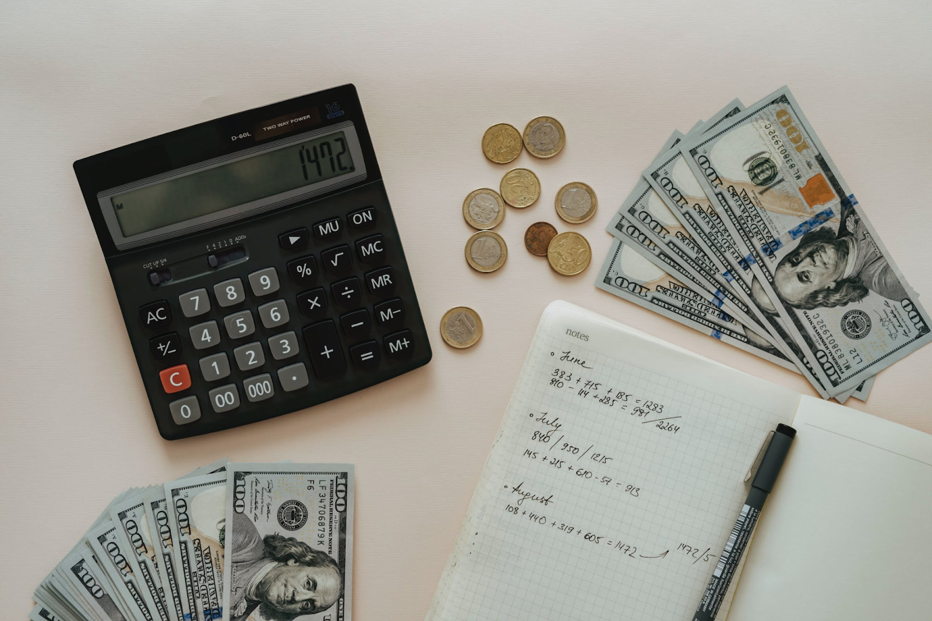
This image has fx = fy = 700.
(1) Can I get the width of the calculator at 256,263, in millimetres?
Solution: 153
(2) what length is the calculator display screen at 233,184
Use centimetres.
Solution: 12.8
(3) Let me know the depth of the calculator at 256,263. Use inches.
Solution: 14.6
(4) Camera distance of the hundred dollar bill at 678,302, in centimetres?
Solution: 39.0
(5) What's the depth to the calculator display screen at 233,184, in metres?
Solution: 0.369
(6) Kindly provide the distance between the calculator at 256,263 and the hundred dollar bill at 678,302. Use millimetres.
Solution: 230
